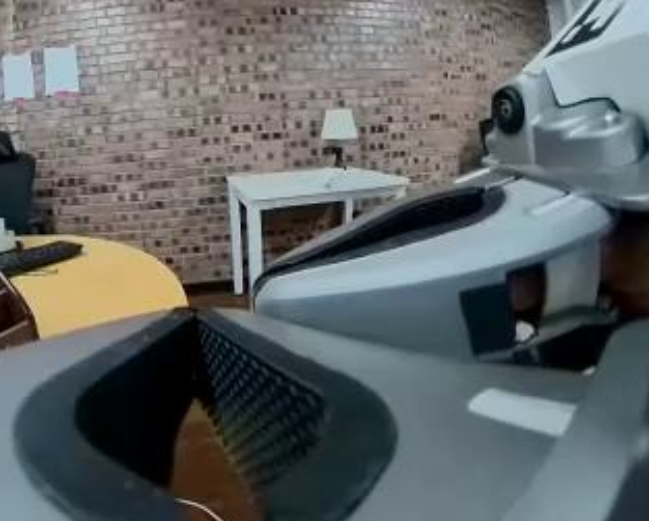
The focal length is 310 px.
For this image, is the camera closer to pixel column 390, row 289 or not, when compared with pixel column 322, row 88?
Yes.

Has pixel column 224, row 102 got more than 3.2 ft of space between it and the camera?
Yes.

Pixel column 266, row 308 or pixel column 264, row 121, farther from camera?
Pixel column 264, row 121.

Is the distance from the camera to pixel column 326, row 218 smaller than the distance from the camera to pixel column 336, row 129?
No.

